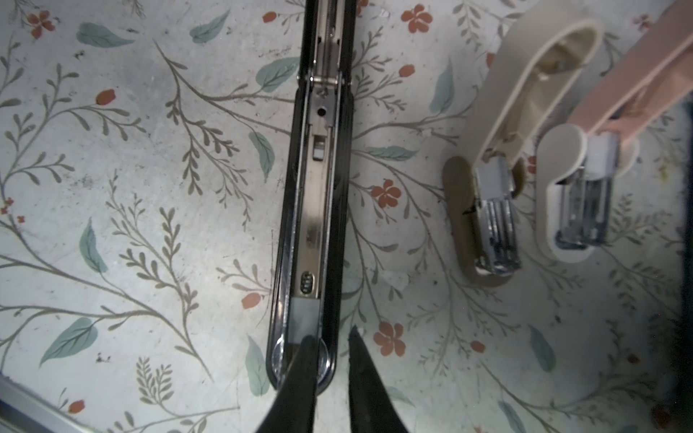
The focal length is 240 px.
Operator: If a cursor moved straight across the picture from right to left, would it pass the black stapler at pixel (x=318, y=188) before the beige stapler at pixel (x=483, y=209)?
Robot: no
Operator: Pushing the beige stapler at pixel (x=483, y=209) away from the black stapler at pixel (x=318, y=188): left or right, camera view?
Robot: right
